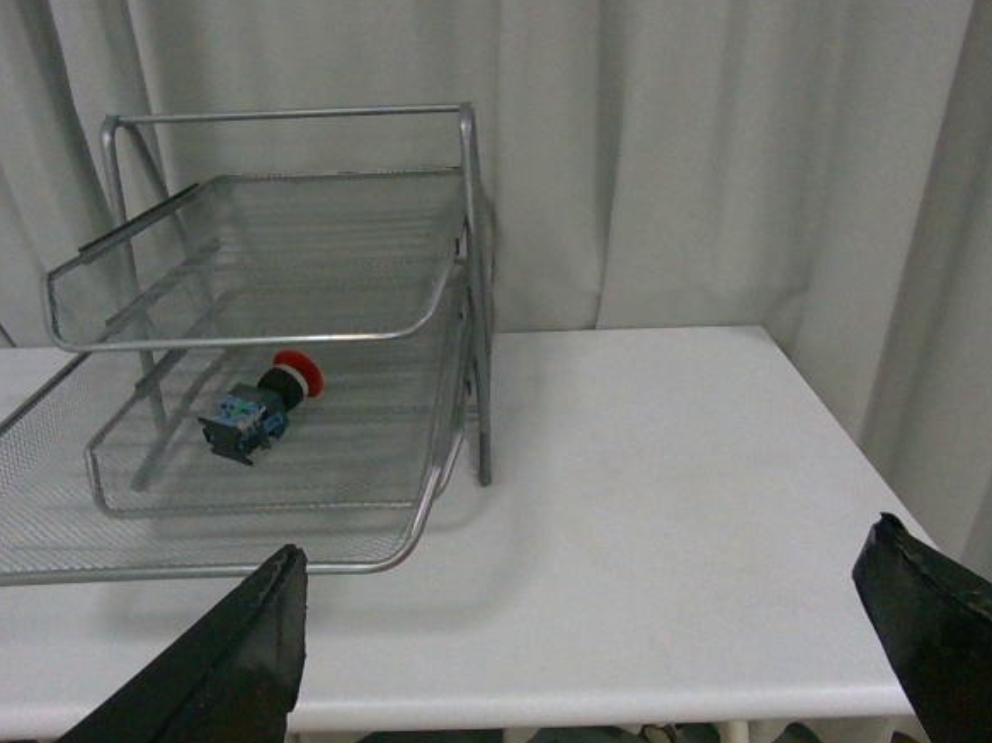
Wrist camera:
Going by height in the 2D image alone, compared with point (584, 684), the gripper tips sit higher.
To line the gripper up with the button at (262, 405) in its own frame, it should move 0.157 m to the left and 0.146 m down.
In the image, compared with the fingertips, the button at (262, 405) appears higher.
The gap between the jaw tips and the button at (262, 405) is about 0.357 m.
